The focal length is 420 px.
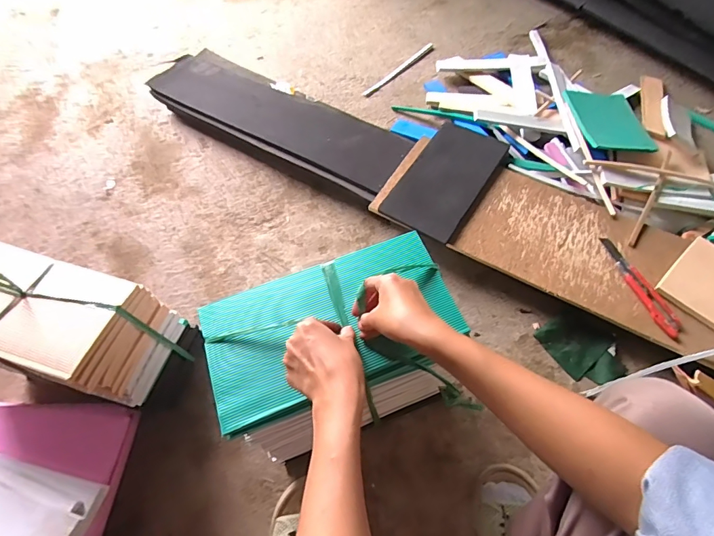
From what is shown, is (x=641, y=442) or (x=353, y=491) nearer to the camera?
(x=641, y=442)

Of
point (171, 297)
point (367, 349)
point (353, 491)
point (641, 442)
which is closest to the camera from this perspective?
point (641, 442)

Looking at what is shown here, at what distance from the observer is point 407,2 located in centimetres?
132.5

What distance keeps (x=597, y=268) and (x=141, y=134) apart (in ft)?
3.557

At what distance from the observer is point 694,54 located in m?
0.937

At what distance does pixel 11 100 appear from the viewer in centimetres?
124.8

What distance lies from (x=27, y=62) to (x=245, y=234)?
39.86 inches

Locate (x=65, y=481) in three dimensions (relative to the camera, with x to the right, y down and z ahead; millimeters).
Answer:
(-381, 282, 598)

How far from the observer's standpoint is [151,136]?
3.572 feet

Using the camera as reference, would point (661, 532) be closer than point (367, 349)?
Yes

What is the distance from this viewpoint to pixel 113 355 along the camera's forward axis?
1.897ft

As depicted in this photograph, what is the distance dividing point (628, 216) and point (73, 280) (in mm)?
921

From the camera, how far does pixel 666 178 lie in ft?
2.520

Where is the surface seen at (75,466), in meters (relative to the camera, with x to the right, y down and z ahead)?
(-0.383, 0.274, 0.622)

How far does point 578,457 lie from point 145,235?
901 millimetres

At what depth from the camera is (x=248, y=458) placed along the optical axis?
0.665m

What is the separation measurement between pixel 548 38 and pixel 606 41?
161 mm

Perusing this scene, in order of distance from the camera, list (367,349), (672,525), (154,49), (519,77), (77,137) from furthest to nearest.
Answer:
(154,49) → (77,137) → (519,77) → (367,349) → (672,525)

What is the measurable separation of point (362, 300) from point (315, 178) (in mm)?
540

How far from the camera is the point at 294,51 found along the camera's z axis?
1.240 m

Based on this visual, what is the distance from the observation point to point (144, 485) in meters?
0.674

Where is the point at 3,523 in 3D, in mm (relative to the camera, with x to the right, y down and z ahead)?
(-424, 310, 557)

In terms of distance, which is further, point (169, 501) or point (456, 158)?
point (456, 158)
